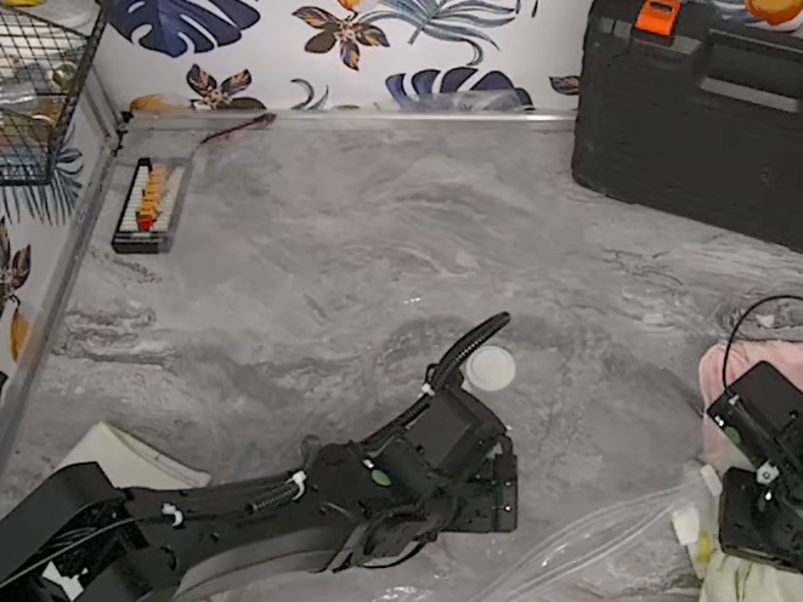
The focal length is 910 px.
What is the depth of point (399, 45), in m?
1.184
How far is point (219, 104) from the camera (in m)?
1.267
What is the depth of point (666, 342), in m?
1.017
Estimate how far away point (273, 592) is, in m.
0.846
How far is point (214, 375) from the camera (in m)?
0.997
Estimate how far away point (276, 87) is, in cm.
125.5
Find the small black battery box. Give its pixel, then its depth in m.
(147, 214), 1.112 m
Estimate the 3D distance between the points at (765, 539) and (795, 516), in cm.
6.8
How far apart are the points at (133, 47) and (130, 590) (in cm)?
89.5
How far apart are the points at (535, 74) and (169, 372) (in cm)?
59.6
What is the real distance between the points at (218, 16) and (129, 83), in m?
0.175
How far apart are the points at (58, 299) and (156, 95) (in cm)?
31.1
